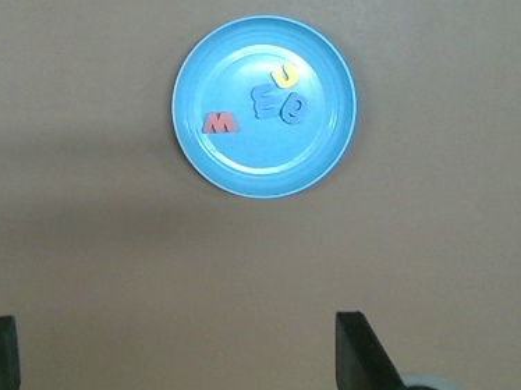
Relative to the gripper's current aim, how far over and up or down is the blue plate at (x=224, y=67), in cm? Format: JSON Use signs: + is right and down.
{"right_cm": 2.8, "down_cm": -7.2}
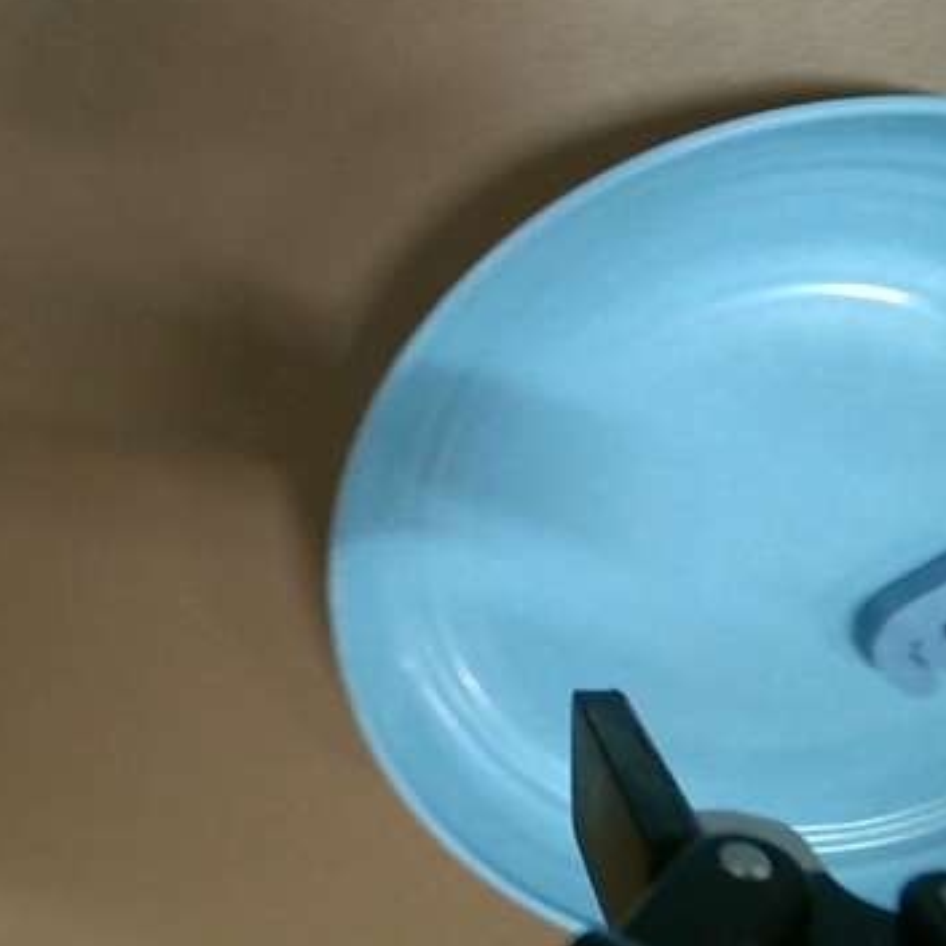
Relative to the gripper's current aim, how far over and up or down is the bright blue round plate at (x=652, y=483), in cm? Format: JSON Positive means right and down.
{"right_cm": 7.8, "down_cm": -2.1}
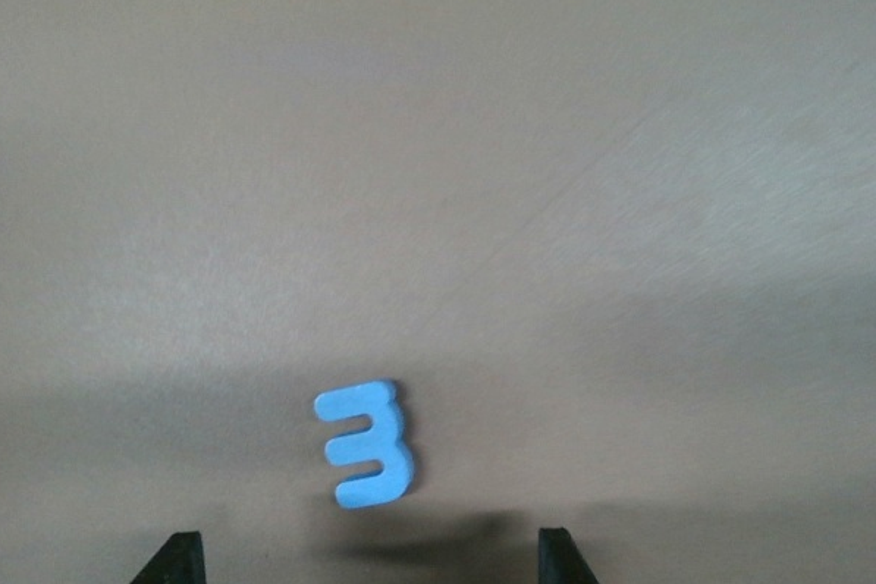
Relative to the gripper's current aim, how far over and up or down is the blue letter at (x=369, y=446), in cm? Format: JSON Use signs: + is right and down.
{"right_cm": -0.2, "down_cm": -2.2}
